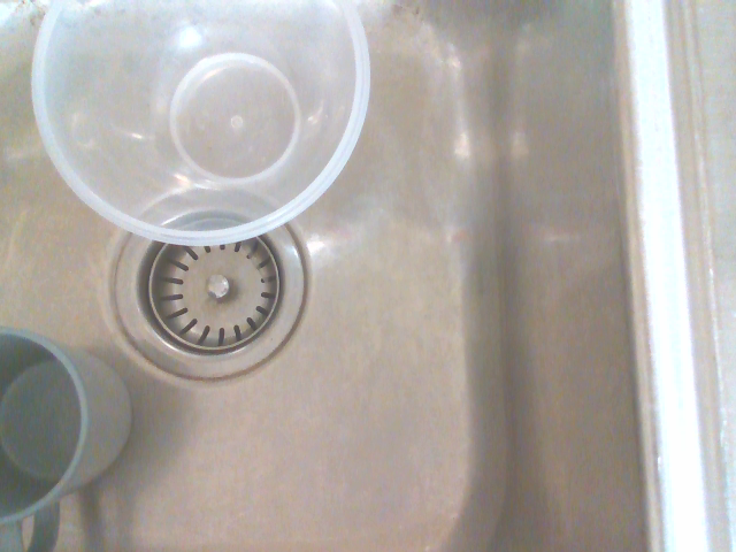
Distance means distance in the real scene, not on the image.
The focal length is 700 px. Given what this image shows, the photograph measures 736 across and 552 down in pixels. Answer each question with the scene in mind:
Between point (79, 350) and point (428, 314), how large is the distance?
0.634 ft

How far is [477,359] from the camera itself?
14.88 inches

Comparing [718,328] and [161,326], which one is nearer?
[718,328]

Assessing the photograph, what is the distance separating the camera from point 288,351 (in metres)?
0.396

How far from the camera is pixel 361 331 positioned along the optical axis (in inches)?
15.48

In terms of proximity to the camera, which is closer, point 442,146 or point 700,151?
point 700,151

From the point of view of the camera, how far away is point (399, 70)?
409mm

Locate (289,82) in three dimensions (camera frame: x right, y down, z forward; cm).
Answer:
(-4.7, -10.9, 40.8)

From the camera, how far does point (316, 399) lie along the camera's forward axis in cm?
39.2

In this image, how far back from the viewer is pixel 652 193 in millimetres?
213

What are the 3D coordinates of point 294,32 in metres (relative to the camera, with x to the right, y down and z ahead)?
(-0.041, -0.130, 0.384)

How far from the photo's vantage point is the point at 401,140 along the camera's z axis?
405 mm

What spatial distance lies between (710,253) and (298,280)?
24.2 cm

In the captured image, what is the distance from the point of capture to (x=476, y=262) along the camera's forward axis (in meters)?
0.390

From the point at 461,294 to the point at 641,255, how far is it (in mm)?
181

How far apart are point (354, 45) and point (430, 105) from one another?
75 millimetres

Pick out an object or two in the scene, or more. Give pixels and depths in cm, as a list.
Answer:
- sink floor [403,380]: 38.8 cm
